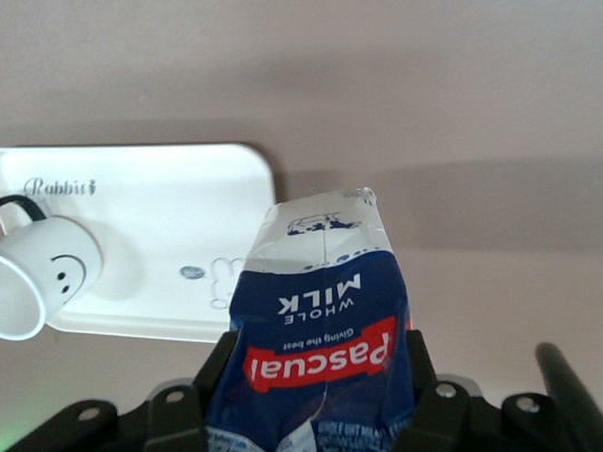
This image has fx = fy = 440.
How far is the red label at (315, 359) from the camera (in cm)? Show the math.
Real size ≈ 4.5 cm
Opposite edges: (245, 374), (393, 343)
Size in pixels = √((393 − 245)² + (374 − 343)²) = 151 px
Distance from the camera = focal length × real size ÷ size in pixels = 440 × 4.5 ÷ 151 = 13.1 cm
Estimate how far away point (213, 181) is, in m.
0.41
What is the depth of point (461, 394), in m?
0.11
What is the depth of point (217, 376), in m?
0.13
